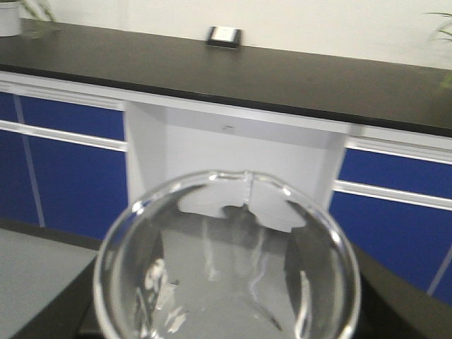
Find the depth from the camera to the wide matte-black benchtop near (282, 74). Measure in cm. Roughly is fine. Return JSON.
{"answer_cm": 123}
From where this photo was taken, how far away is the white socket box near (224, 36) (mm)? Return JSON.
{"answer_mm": 1568}
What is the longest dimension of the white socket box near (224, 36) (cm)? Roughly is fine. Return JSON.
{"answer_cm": 15}
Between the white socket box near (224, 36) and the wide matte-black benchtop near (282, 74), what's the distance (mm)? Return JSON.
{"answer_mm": 471}
